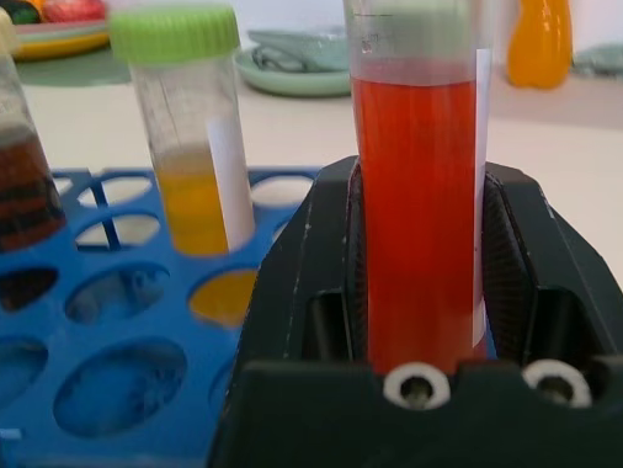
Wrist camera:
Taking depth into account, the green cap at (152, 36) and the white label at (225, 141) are 3.4 centimetres apart.
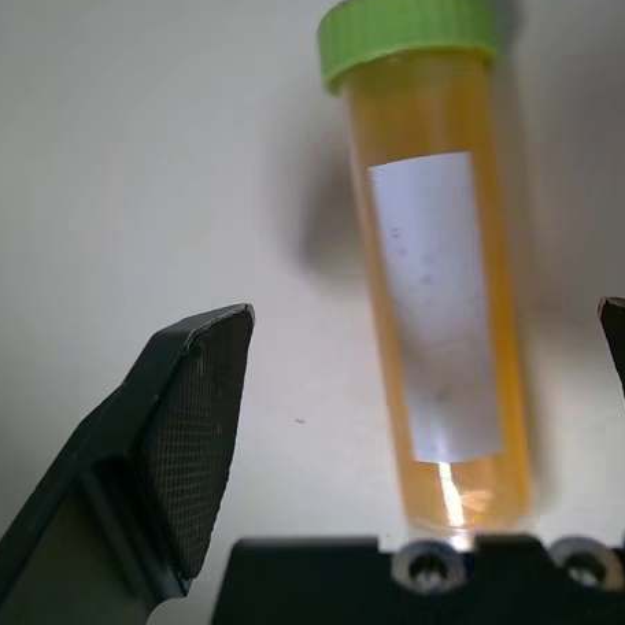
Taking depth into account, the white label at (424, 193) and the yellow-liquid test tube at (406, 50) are 2.4 centimetres apart.
